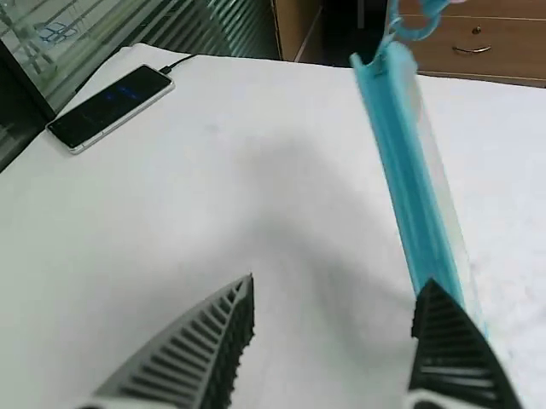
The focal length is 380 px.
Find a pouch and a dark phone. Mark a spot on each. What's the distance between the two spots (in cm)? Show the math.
Pouch: at (409, 170), depth ≈ 21.3 cm
Dark phone: at (111, 106), depth ≈ 53.8 cm
Offset in the image plane ≈ 32.3 cm
Depth offset = 53.8 - 21.3 = 32.5 cm
Straight-line distance = √(offset in the image plane² + depth offset²) = √(32.3² + 32.5²) = 45.8 cm
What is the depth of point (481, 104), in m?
0.458
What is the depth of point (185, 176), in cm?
44.7
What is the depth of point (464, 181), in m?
0.394
